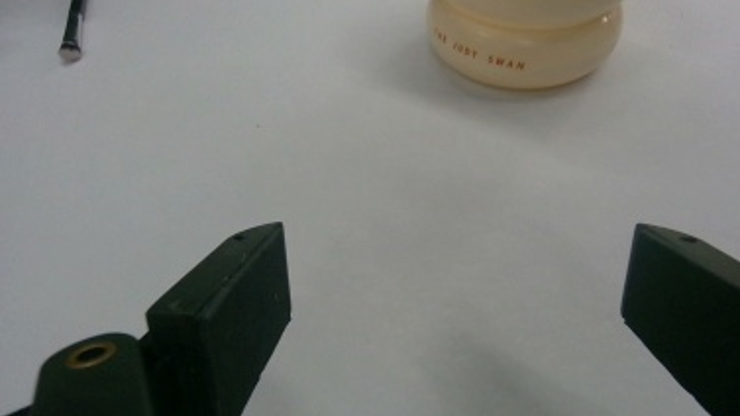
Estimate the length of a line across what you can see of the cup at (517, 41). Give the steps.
True size: about 9.0 cm
Opposite edges: (432, 41), (617, 41)
Size in the image = 617 - 432 = 185 px
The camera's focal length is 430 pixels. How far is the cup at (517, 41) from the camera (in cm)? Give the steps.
Depth = focal length * true size / size in the image = 430 * 9.0 / 185 = 20.9 cm
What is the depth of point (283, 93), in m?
0.227
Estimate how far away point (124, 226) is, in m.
0.178
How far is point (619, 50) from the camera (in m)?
0.236
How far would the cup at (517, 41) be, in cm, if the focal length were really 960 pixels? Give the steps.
Depth = focal length * true size / size in the image = 960 * 9.0 / 185 = 46.7 cm
